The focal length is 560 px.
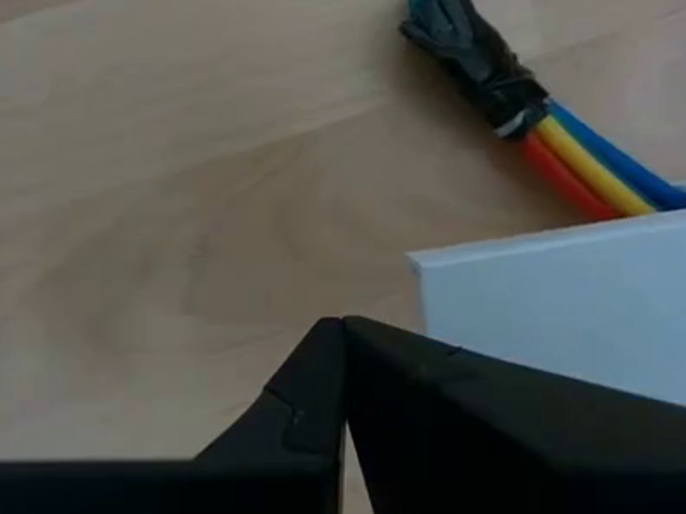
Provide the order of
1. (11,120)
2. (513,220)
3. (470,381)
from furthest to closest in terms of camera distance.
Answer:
(513,220) → (11,120) → (470,381)

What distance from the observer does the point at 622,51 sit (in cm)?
13.9

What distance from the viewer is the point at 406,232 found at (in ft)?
0.450

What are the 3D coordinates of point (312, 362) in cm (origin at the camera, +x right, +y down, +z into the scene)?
(-0.5, 1.5, 8.2)

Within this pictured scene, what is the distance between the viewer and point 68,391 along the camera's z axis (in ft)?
0.428

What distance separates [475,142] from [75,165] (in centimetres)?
9.4

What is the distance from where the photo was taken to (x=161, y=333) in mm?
132

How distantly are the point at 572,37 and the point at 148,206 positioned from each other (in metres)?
0.108

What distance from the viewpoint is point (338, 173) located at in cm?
13.2

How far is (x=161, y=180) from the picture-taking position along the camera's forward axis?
12.6 centimetres

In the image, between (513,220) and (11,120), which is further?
(513,220)

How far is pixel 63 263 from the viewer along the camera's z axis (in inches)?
4.93

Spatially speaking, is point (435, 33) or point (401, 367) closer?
point (401, 367)

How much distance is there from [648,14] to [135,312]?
0.465ft

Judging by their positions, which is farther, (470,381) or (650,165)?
(650,165)

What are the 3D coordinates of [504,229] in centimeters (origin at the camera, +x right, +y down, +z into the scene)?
(3.9, -0.7, 14.1)

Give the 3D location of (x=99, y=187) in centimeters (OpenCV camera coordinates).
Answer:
(-5.6, -1.6, 12.4)

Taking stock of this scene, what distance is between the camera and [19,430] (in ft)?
0.426

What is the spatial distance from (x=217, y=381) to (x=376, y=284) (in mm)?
46

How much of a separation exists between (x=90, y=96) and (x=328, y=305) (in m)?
0.073

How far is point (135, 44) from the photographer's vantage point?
0.395 ft

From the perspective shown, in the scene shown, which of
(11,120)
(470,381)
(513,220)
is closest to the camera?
(470,381)
